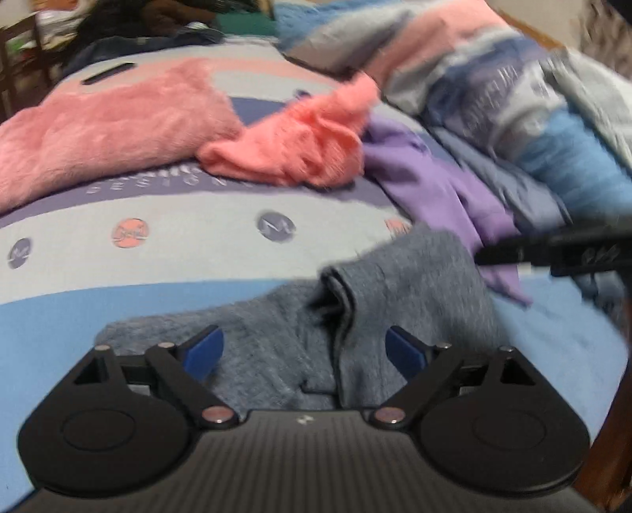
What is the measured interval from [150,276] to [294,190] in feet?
0.636

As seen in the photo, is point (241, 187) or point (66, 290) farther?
point (241, 187)

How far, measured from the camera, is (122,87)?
13.89 inches

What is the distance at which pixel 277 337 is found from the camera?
193mm

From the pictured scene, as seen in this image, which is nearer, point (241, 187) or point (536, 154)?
point (241, 187)

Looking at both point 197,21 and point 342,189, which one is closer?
point 342,189

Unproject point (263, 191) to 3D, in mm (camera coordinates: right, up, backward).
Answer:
(-56, 72, -334)

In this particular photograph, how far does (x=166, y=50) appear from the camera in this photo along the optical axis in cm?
69.4

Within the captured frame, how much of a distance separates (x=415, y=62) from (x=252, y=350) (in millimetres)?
680

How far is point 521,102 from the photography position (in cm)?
38.7

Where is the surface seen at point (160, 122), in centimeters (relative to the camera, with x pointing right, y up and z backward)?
(-19.7, 17.1, -31.7)

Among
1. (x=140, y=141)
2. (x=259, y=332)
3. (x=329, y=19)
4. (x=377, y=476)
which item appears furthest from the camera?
(x=329, y=19)

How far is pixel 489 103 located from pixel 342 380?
1.857 feet

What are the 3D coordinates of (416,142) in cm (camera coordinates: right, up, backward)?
(16.7, 17.5, -41.5)

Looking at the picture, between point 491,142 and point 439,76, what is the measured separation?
190 mm

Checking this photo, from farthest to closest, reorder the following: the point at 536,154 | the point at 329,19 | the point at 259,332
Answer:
1. the point at 329,19
2. the point at 536,154
3. the point at 259,332

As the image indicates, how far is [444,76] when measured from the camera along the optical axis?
502 millimetres

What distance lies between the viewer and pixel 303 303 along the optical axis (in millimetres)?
209

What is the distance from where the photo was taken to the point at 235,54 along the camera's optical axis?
27.64 inches

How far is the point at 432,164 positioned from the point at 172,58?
2.550 ft

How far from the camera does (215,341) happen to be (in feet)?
0.413

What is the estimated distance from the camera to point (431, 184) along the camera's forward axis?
1.180 feet

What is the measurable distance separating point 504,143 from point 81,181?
71.3cm
